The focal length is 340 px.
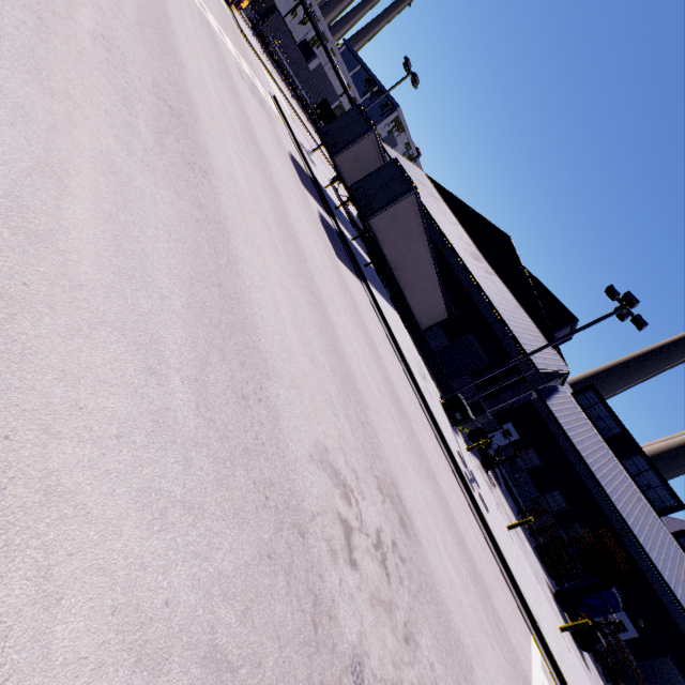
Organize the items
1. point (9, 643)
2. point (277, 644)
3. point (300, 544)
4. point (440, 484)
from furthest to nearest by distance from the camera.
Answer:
point (440, 484), point (300, 544), point (277, 644), point (9, 643)

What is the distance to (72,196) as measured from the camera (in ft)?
11.8

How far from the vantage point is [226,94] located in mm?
12750

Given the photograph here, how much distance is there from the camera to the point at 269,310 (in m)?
6.32

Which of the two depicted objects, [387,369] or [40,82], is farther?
[387,369]

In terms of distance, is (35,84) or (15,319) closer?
(15,319)

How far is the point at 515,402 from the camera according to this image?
28.9 metres

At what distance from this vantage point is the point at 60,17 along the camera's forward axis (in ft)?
17.2

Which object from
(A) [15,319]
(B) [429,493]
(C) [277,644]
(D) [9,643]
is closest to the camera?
(D) [9,643]

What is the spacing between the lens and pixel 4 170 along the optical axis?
10.0ft

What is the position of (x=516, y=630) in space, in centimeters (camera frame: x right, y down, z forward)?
(485, 805, 955)

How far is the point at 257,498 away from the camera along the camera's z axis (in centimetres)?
367

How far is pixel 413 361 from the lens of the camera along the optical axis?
57.5 ft

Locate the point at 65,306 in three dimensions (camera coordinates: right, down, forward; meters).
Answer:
(-2.34, -0.30, 2.89)

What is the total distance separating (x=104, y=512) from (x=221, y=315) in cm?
295

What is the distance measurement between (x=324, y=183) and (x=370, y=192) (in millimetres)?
9247

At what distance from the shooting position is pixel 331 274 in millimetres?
12484

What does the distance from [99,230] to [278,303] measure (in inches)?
138

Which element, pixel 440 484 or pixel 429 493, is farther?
pixel 440 484

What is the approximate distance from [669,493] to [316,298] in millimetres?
34338

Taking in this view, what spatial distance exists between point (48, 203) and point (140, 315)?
4.26 ft

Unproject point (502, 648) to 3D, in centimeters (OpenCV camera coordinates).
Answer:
(368, 702, 787)

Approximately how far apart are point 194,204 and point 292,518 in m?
5.21
